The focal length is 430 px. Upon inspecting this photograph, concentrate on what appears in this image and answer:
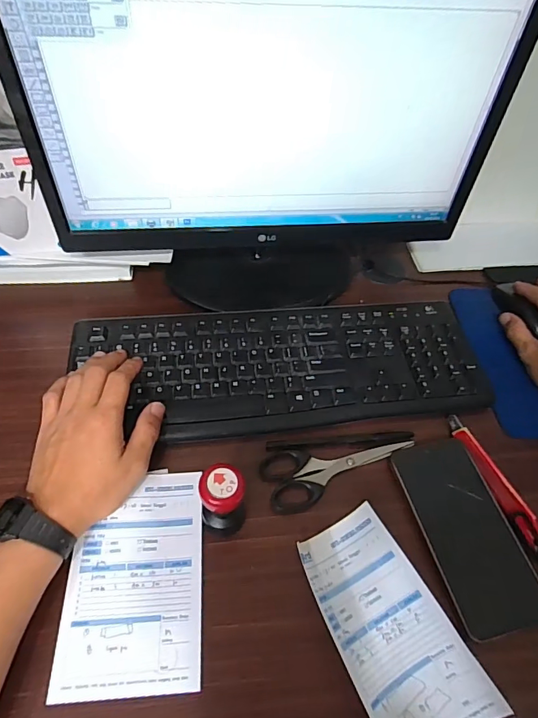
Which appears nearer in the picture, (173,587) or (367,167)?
(173,587)

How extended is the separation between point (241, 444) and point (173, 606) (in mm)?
149

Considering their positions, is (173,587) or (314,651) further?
(173,587)

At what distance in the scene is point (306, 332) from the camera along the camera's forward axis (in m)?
0.49

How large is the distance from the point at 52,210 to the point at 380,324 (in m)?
0.37

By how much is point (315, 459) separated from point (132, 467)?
0.548 ft

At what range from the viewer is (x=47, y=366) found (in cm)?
49.0

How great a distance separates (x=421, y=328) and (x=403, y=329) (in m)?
0.02

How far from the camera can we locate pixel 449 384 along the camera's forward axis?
46.5 cm

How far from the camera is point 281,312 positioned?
50.7 cm

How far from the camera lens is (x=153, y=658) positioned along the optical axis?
312mm

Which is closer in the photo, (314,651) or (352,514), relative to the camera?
(314,651)

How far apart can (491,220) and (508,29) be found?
1.137 feet

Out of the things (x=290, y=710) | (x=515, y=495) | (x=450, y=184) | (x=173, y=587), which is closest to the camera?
(x=290, y=710)

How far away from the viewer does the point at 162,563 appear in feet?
1.15

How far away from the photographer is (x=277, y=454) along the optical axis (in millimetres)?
415

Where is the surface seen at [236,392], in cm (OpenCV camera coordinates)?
(-3.3, 3.4, 43.9)

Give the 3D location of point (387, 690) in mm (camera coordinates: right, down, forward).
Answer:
(86, 239, 308)

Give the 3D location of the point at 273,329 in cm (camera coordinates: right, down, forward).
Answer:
(0.5, -3.3, 49.2)

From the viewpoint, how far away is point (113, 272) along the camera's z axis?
54.1 cm

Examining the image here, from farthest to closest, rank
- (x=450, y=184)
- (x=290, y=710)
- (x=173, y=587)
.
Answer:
(x=450, y=184) > (x=173, y=587) > (x=290, y=710)

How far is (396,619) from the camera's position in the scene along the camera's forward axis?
338 mm

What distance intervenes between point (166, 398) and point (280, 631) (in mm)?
225
